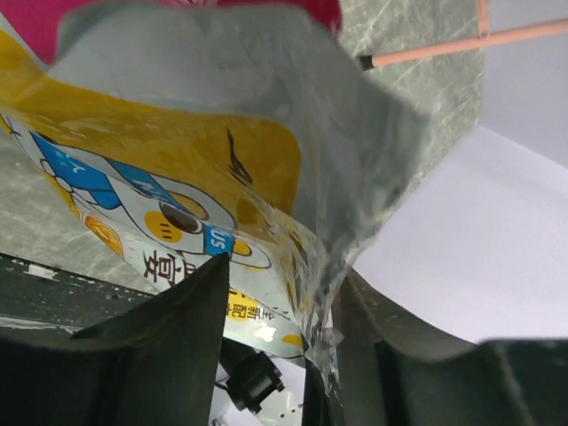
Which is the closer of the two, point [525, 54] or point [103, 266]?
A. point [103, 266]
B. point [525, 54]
A. point [103, 266]
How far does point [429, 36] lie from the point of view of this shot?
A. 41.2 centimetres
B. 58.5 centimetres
B. 58.5 centimetres
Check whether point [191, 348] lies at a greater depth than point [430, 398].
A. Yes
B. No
A. Yes
